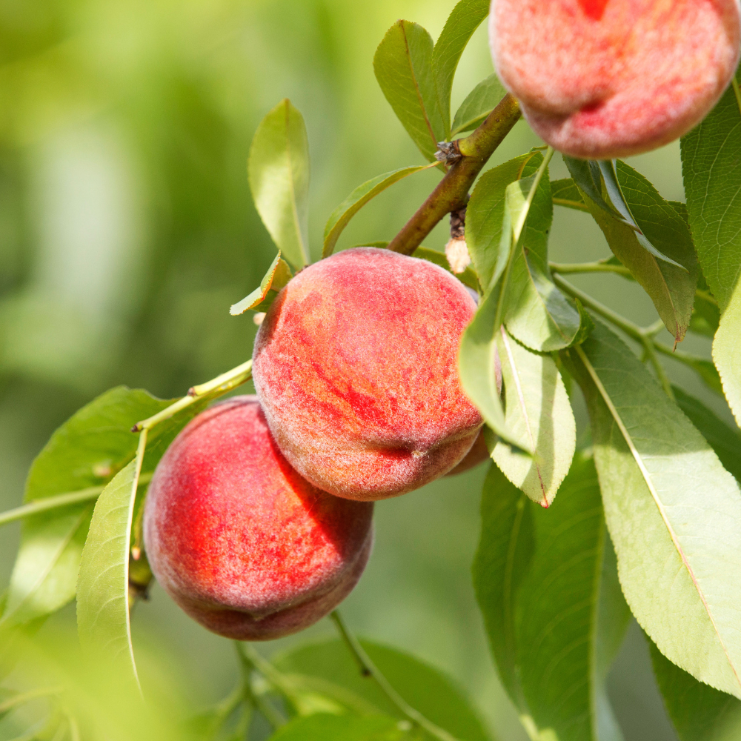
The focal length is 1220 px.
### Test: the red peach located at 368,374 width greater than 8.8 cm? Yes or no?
No

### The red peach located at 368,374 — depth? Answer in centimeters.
32.5 cm

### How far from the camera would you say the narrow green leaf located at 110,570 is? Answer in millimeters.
335 mm

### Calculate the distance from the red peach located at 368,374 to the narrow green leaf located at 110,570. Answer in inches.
3.5 in

